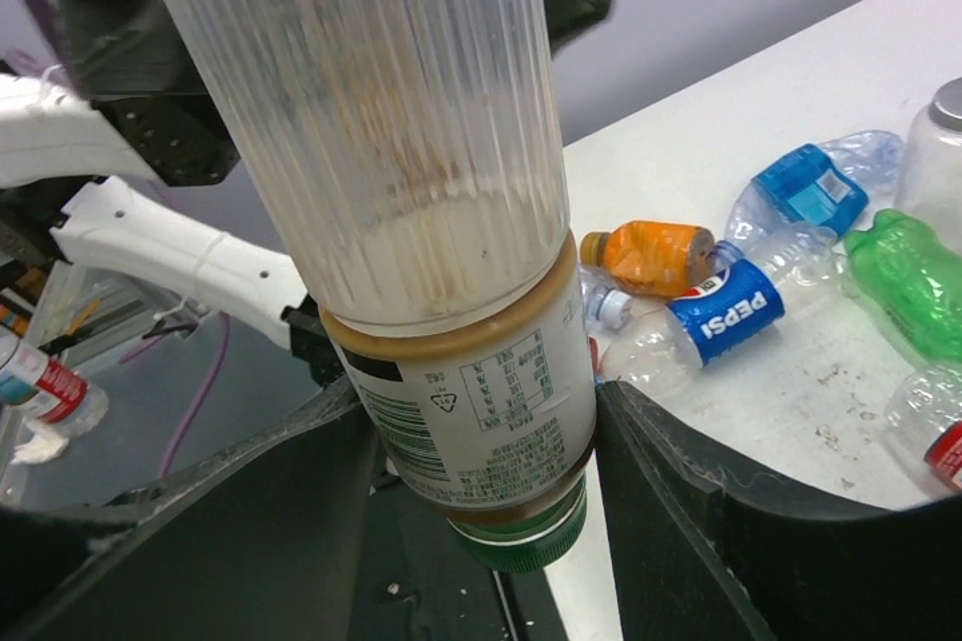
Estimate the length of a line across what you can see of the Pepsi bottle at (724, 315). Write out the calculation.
True size ≈ 5.2 cm
Opposite edges: (704, 283), (740, 341)
Size in pixels = √((740 − 704)² + (341 − 283)²) = 68 px
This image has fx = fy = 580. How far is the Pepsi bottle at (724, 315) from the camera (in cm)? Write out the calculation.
Depth = focal length × true size / size in pixels = 580 × 5.2 / 68 = 44.4 cm
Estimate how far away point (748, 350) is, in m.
0.47
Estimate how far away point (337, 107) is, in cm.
6.9
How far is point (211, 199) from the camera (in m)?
0.69
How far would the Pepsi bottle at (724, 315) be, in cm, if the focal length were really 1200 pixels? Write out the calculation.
Depth = focal length × true size / size in pixels = 1200 × 5.2 / 68 = 91.8 cm
